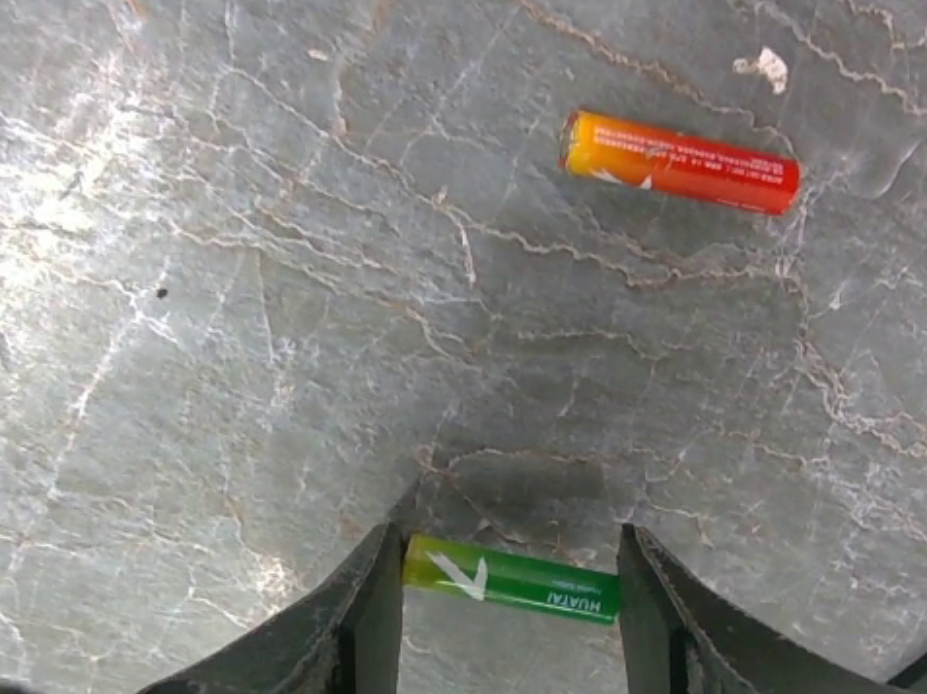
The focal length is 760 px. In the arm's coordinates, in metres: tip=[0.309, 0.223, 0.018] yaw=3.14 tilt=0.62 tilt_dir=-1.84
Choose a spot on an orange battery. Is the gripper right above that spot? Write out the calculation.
Orange battery: at (601, 146)
Spot straight below the gripper: (504, 526)
Offset right in the image ~ 0.016 m
Offset up in the image ~ 0.072 m
Image right, in the arm's axes = (cos(yaw), sin(yaw)) = (cos(3.14), sin(3.14)) = (-1.000, 0.002)
Image up, in the arm's axes = (-sin(yaw), cos(yaw)) = (-0.002, -1.000)
Move = offset right * image right + offset up * image up = 0.016 * (-1.000, 0.002) + 0.072 * (-0.002, -1.000) = (-0.016, -0.072) m
Goal = tip + move = (0.309, 0.223) + (-0.016, -0.072) = (0.293, 0.151) m
Distance to move = sqrt((-0.016)**2 + (-0.072)**2) = 0.074 m
Lined up (within 0.02 m)? 0.074 >= 0.02, so no
